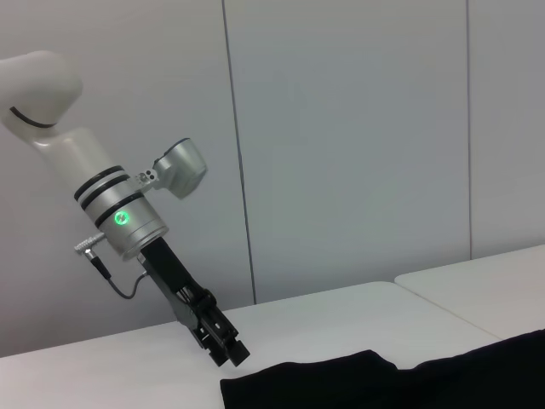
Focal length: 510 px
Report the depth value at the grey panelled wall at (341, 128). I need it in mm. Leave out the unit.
821
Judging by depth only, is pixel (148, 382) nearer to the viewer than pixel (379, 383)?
no
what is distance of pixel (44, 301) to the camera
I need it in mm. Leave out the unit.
769
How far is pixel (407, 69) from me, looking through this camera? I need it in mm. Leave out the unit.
824
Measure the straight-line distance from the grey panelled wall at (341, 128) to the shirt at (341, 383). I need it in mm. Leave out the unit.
438
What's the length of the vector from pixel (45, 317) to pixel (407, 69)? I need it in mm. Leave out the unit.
672
